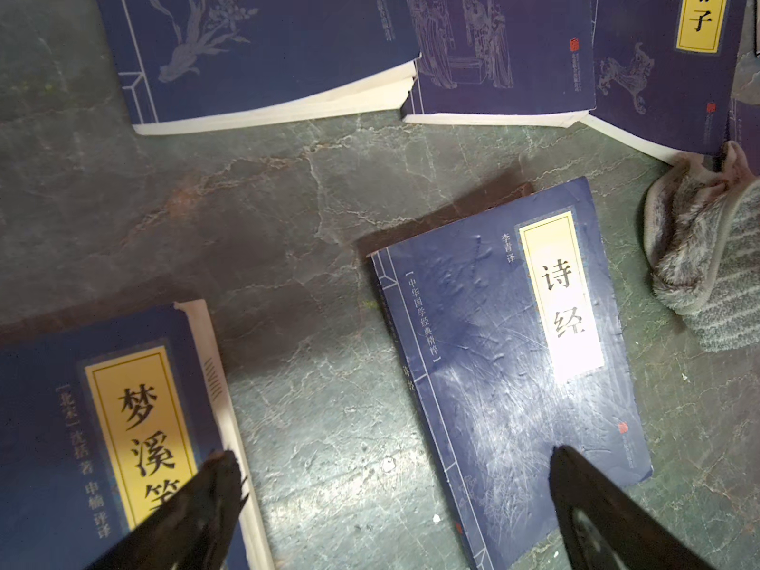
fingertip-to-grey fluffy cloth at 730,280 lateral offset: 0.240 meters right
end effector tip to the book at 496,288 distance: 0.121 meters
the grey fluffy cloth at 730,280 approach-axis distance ahead of gripper: 0.142 meters
